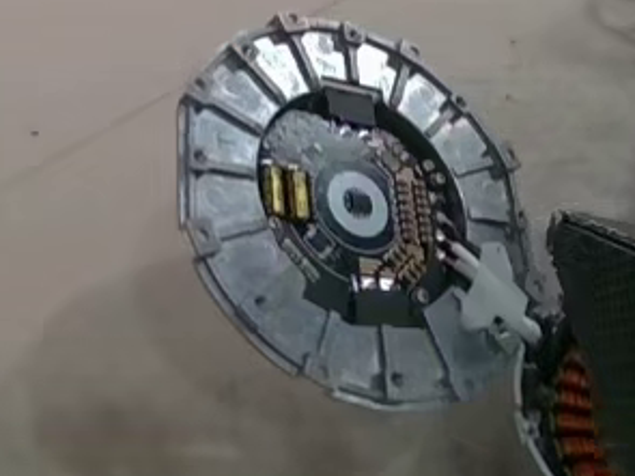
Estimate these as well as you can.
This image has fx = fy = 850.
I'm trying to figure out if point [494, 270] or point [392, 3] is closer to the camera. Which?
Point [494, 270]

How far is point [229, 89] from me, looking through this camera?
125 mm

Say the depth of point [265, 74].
130 mm

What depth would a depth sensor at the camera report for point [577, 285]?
103 mm

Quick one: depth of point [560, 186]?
217 mm

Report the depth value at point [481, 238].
139 mm

